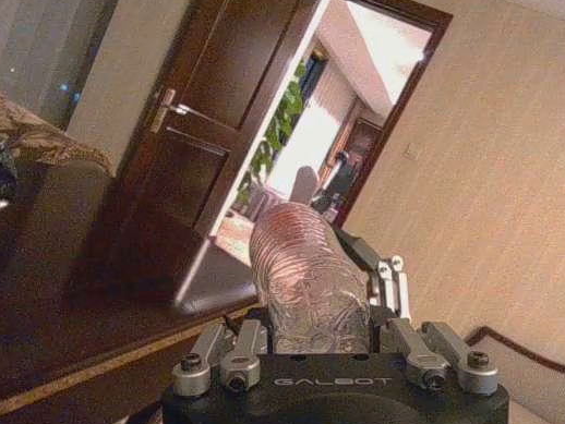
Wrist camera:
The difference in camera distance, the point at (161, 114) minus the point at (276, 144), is -5.0 feet.
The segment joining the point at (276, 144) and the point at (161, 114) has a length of 5.3 feet.
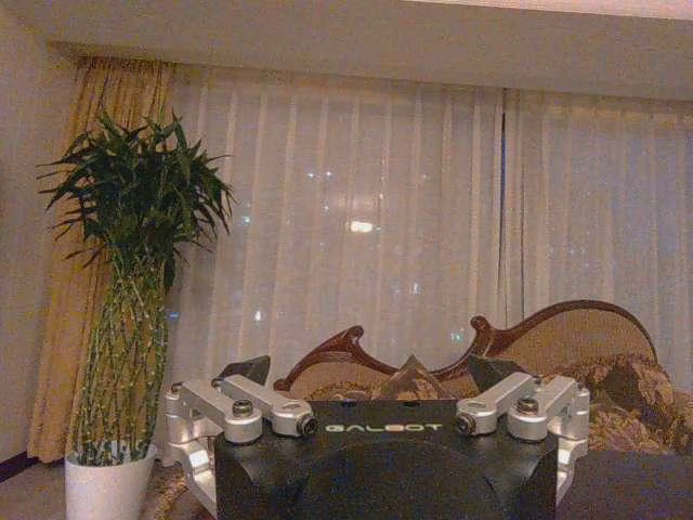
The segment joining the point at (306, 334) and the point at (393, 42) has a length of 5.4 feet.
